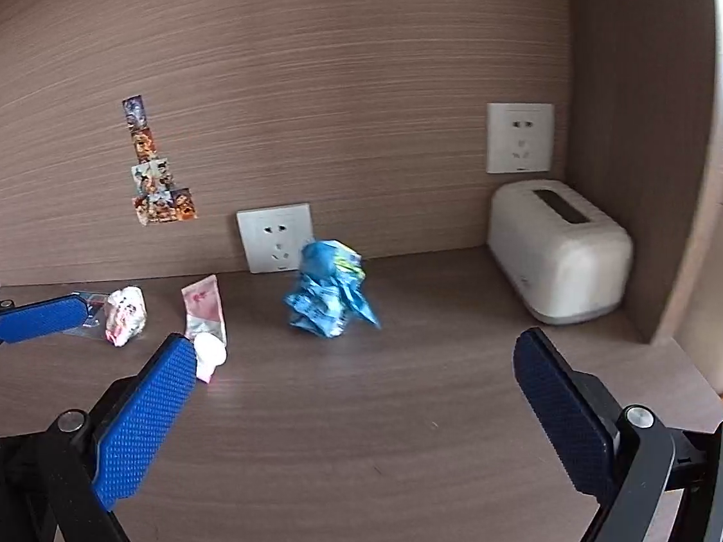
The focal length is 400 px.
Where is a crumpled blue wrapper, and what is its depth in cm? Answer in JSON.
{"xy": [329, 295], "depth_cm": 34.1}
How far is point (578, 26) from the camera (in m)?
0.352
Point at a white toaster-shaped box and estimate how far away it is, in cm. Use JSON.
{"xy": [559, 250], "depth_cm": 31.7}
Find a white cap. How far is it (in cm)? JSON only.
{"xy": [209, 353], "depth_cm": 31.5}
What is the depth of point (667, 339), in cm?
29.1
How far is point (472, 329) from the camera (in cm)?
36.2
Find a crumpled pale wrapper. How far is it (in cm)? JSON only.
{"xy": [125, 314], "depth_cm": 36.2}
